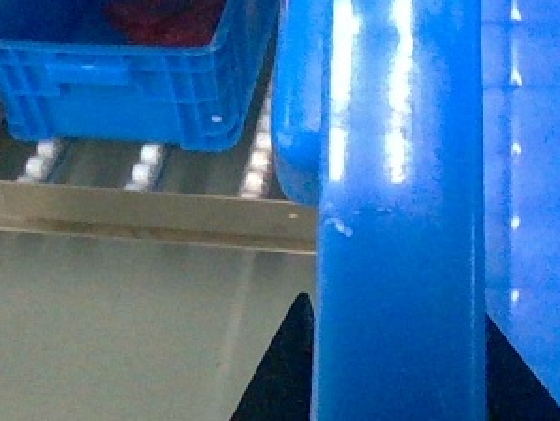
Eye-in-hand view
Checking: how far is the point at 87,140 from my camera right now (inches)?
about 40.3 in
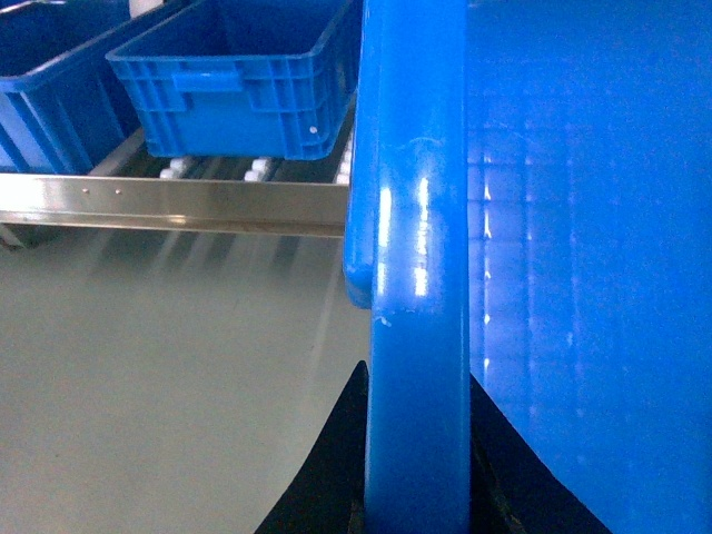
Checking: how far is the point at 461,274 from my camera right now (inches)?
about 2.8 in
